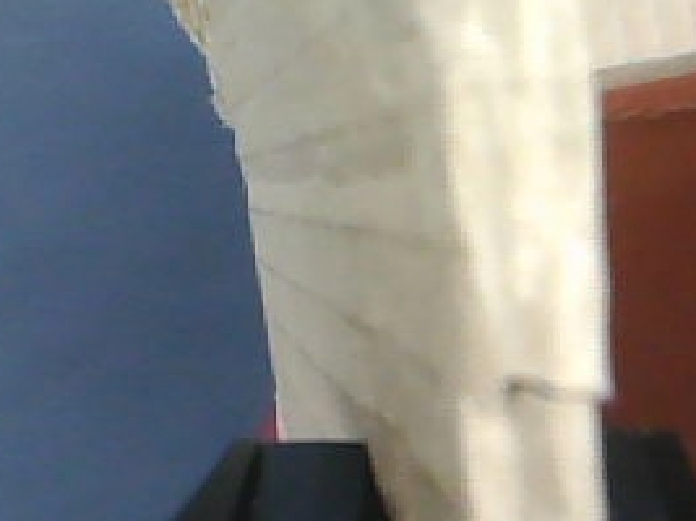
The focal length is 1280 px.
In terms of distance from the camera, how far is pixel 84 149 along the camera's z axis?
513 millimetres

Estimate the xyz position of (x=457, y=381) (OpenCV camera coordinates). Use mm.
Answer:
(7, 7, 80)

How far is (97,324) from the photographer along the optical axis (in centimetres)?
49.6

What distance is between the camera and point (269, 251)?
0.596 ft

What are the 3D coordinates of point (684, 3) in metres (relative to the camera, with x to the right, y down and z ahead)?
(0.072, -0.055, 0.268)

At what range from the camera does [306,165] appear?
0.126 metres

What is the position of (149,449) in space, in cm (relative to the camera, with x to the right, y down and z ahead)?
(-7.2, 6.9, 48.6)

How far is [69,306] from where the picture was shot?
49.6cm

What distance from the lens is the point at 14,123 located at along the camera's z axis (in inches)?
20.13

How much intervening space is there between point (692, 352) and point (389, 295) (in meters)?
0.107

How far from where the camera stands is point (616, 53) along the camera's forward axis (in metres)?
0.262

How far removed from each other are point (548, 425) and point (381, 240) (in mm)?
25

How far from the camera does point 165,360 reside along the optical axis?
0.494 metres

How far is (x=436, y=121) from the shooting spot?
0.079 metres

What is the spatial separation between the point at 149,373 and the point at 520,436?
0.423 m
